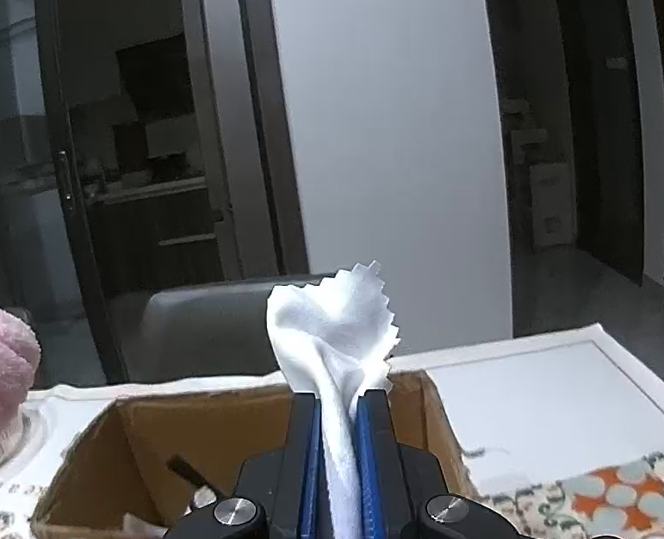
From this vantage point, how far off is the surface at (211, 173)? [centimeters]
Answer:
170.2 cm
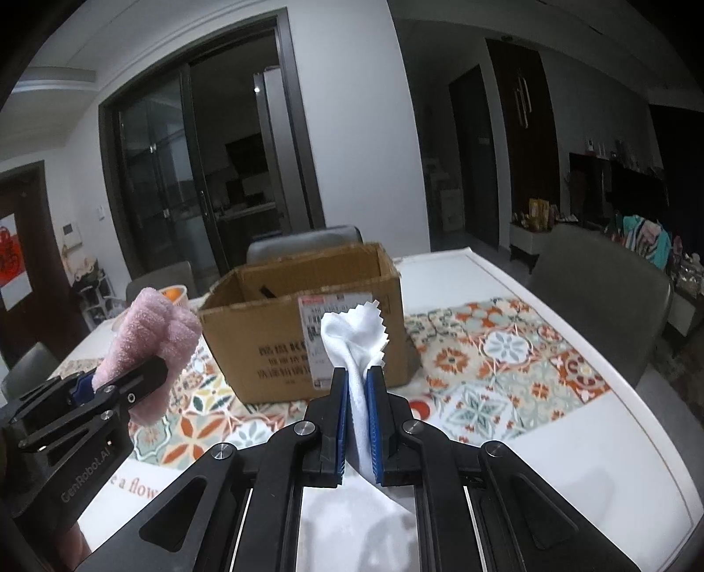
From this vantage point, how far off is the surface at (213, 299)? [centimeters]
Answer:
31.8 cm
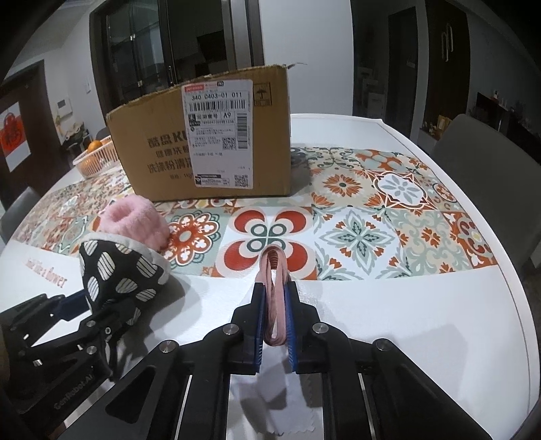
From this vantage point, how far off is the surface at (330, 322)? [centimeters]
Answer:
13.7 cm
